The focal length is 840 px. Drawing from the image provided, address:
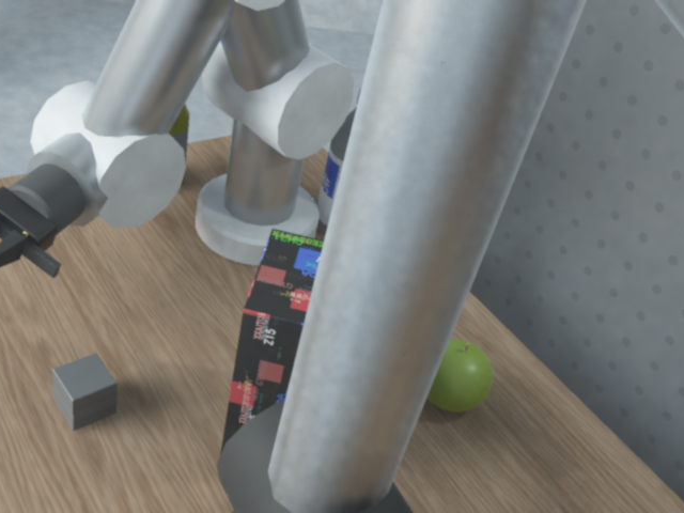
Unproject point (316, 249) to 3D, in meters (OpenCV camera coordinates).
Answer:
(-0.019, -0.005, 0.646)

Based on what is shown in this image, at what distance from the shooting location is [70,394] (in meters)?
0.659

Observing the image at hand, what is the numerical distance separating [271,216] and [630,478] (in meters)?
0.420

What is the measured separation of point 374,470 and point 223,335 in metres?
0.354

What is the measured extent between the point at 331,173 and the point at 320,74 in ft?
0.505

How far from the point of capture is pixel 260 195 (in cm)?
85.2

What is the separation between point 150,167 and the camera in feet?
2.522

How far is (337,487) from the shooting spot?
472 mm

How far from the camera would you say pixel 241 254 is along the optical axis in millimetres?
867

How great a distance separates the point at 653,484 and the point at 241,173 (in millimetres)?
479

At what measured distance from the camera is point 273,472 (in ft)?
1.666

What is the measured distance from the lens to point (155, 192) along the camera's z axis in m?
0.794

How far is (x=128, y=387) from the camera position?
725 millimetres

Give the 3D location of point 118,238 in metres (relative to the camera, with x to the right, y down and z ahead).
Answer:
(-0.234, -0.018, 0.872)

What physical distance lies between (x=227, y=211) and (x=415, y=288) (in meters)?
0.532

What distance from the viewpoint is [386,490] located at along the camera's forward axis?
50.3cm

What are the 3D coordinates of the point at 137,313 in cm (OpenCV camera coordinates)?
(-19.5, 5.4, 79.5)

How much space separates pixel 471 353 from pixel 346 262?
391 millimetres
